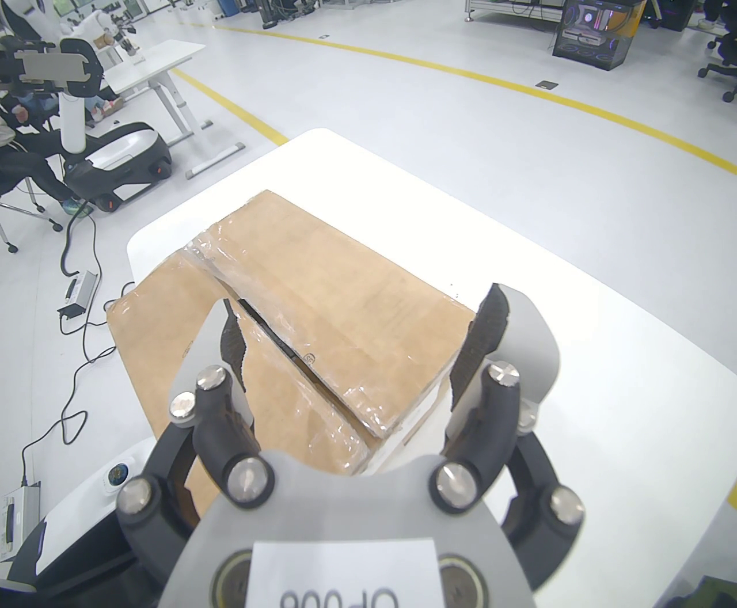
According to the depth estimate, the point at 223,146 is 2.09 m from the camera.
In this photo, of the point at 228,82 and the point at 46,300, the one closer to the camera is the point at 46,300.
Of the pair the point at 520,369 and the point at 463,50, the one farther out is the point at 463,50.
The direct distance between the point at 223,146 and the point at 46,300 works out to 1.54 m.
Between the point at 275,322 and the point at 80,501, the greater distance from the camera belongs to the point at 80,501.
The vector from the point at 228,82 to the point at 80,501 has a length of 3.66 m.
